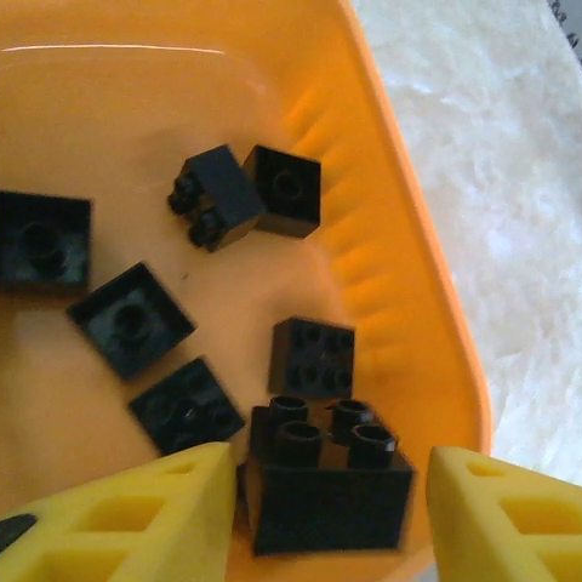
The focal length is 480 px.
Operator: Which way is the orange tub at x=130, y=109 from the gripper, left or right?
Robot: Left
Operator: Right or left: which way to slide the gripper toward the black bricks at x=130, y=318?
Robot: Left
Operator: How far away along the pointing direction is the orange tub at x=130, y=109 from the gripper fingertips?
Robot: Roughly 149 millimetres
